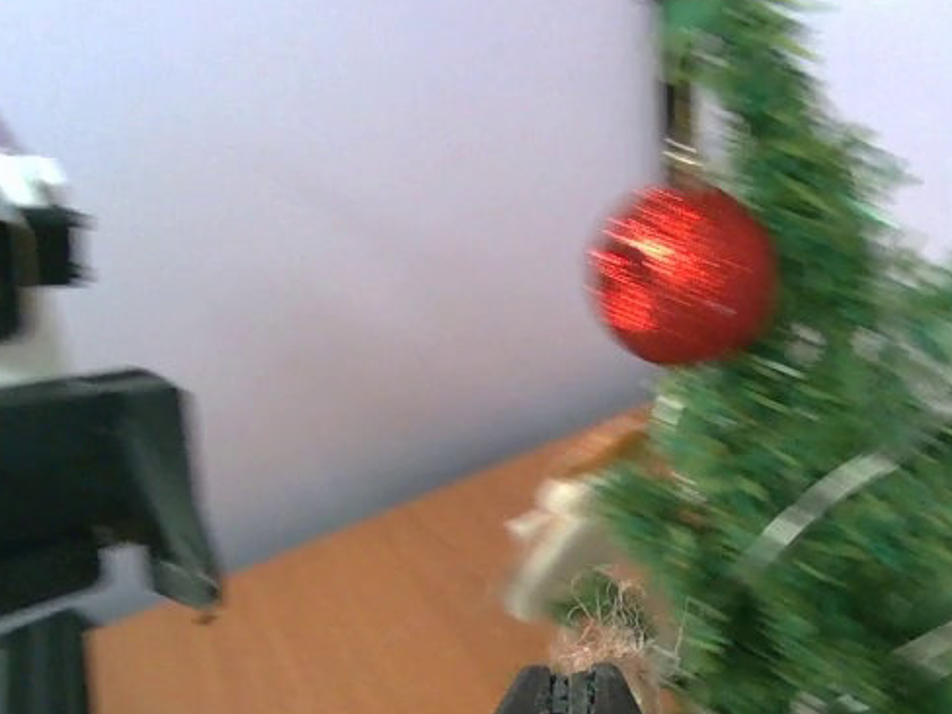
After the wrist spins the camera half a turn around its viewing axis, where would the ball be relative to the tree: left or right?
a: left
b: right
b
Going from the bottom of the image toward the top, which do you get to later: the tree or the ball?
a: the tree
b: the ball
b
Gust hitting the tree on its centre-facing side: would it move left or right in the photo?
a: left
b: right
b
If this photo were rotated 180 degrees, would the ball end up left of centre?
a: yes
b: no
a
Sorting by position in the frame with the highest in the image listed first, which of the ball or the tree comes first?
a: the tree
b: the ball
b
